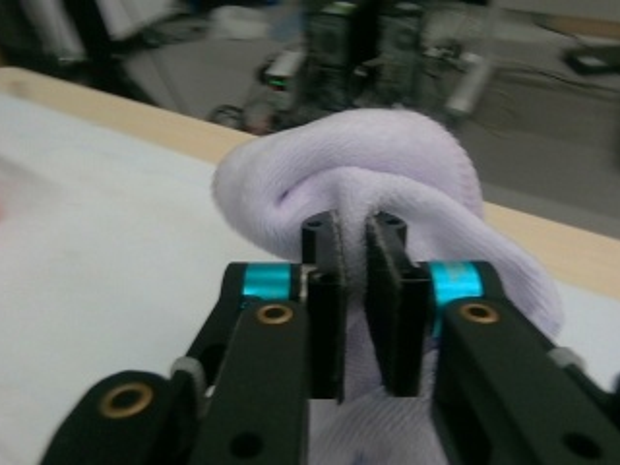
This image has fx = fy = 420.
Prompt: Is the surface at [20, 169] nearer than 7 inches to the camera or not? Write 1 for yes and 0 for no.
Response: 0

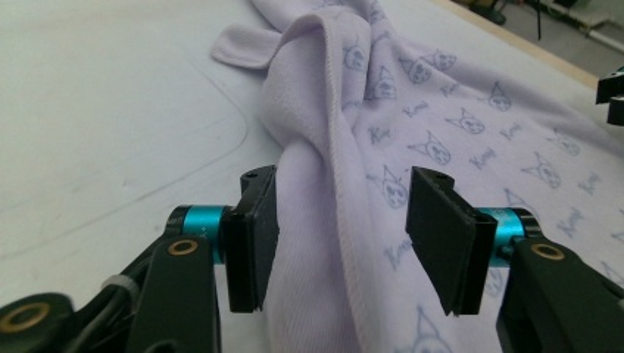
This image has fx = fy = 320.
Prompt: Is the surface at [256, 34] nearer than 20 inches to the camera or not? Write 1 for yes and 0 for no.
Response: 1

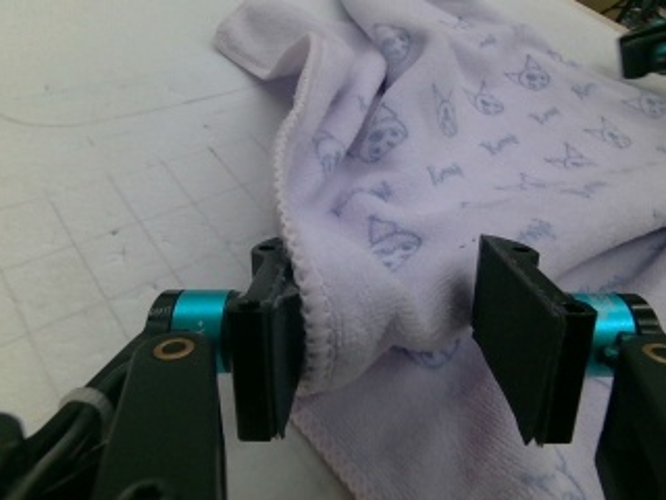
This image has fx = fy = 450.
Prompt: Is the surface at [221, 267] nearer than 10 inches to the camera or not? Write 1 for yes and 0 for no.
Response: 1

